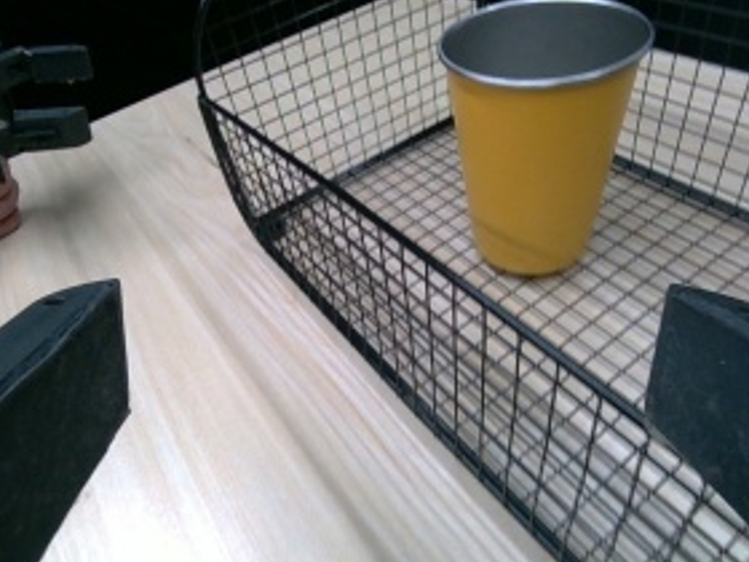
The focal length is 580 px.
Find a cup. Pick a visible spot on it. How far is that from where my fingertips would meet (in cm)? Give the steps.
Where the fingertips would meet: at (374, 293), depth: about 11.2 cm
Cup: at (541, 140), depth: about 23.2 cm
Ahead = object depth - fingertip depth = 23.2 - 11.2 = 12.0 cm
Right of the fingertips: about 7.7 cm
Down from the fingertips: about -5.4 cm
Straight-line distance = sqrt(ahead^2 + right^2 + down^2) = sqrt(12.0^2 + 7.7^2 + (-5.4)^2) = 15.2 cm
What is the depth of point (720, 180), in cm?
33.0
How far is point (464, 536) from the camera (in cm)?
21.9
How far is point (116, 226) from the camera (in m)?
0.417
